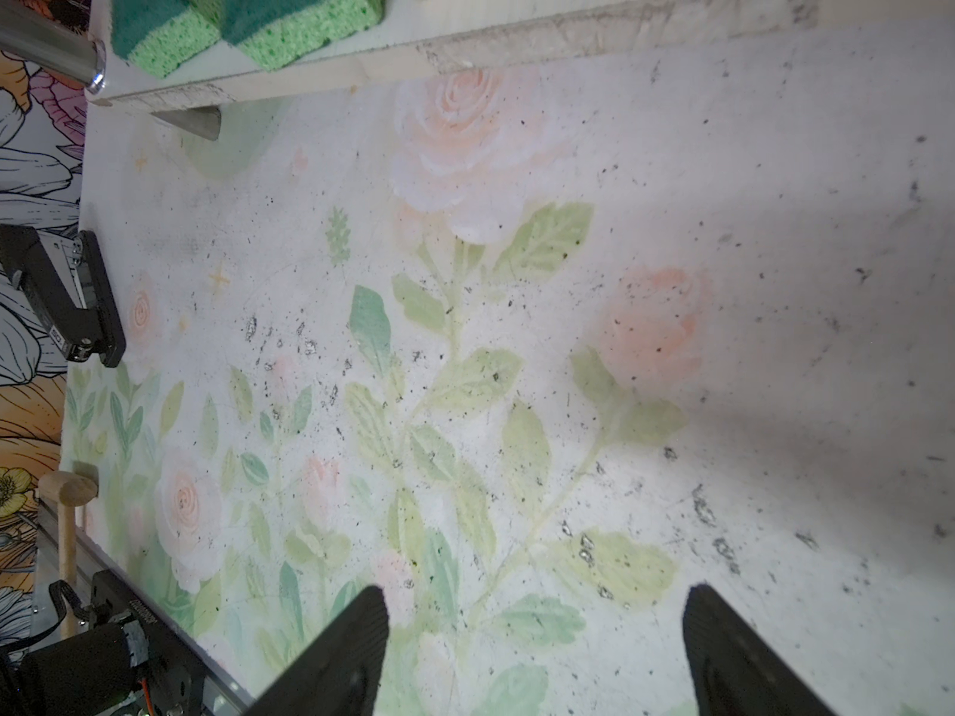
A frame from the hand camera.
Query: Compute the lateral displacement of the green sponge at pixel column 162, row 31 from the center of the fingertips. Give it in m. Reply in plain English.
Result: It's 0.171 meters left.
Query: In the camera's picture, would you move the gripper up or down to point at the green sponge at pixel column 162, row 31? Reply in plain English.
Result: The answer is up.
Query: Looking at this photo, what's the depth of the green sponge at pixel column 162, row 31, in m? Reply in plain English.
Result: Looks like 0.188 meters.
